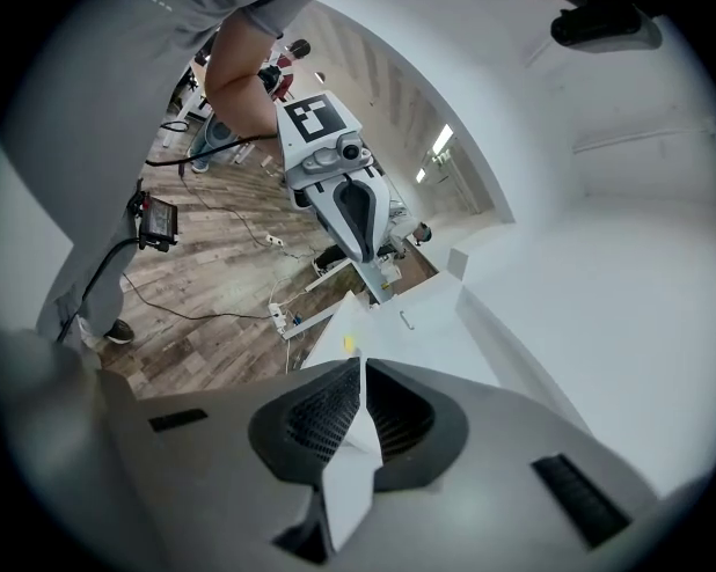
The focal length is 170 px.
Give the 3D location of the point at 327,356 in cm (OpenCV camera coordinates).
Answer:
(-12.4, 28.3, 68.1)

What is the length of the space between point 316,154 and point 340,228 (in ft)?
0.29

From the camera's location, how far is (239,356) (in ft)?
3.29

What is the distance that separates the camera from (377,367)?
99 mm

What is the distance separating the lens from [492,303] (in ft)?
2.63

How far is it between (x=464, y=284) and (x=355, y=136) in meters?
1.25

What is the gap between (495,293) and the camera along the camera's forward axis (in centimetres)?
84.8

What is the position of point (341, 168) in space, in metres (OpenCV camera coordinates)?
(-0.020, -0.136, 0.180)

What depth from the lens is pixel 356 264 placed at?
1.68 meters

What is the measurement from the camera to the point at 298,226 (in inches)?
97.97

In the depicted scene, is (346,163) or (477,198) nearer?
(346,163)

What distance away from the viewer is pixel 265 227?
183.0 centimetres

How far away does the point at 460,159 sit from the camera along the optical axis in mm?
2184

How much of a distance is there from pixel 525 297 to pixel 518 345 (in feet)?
0.87

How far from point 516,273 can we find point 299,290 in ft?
6.21

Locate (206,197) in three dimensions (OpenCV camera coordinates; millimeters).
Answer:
(-1413, -809, 1233)

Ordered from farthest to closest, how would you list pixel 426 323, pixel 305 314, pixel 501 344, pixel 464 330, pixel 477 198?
pixel 477 198 → pixel 305 314 → pixel 426 323 → pixel 464 330 → pixel 501 344

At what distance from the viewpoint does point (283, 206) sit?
92.52 inches

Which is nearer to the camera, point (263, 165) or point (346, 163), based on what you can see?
point (346, 163)

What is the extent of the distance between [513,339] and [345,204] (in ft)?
2.82

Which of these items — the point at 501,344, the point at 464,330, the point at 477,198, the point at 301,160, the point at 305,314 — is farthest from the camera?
the point at 477,198

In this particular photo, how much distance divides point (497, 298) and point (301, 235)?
2424mm
